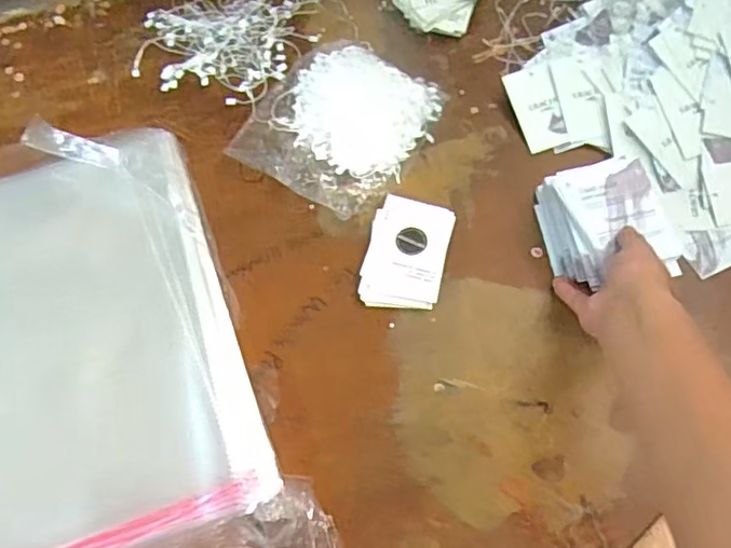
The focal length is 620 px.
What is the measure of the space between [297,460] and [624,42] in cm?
51.6

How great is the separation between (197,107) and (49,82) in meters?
0.17

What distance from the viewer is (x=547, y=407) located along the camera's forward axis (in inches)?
20.84

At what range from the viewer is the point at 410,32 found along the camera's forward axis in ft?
2.31

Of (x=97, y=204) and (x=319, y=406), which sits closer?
(x=319, y=406)

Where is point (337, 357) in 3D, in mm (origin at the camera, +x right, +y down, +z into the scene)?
(-25, 76, 561)

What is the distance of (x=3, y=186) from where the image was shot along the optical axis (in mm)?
628

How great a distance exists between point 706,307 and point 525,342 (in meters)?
0.17

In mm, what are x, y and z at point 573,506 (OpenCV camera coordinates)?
(166, 185, 495)

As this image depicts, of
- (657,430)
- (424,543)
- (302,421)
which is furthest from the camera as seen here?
(302,421)

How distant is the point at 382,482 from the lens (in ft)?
1.68

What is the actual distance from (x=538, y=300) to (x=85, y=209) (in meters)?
0.44

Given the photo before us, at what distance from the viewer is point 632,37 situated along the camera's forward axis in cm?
62.9

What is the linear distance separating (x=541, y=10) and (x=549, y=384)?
0.43 metres

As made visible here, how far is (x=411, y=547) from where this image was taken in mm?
489

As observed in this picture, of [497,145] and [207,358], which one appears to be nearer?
[207,358]

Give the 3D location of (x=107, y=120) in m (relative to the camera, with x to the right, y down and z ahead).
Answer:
(-0.276, -0.165, 0.664)

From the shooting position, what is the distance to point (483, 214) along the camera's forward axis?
1.994ft

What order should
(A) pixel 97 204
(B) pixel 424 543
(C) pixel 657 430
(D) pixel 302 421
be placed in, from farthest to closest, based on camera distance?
1. (A) pixel 97 204
2. (D) pixel 302 421
3. (B) pixel 424 543
4. (C) pixel 657 430

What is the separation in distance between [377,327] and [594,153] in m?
0.28

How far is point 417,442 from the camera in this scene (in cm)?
52.3

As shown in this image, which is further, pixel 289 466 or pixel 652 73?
pixel 652 73

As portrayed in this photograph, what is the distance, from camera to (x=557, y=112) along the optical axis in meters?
0.64
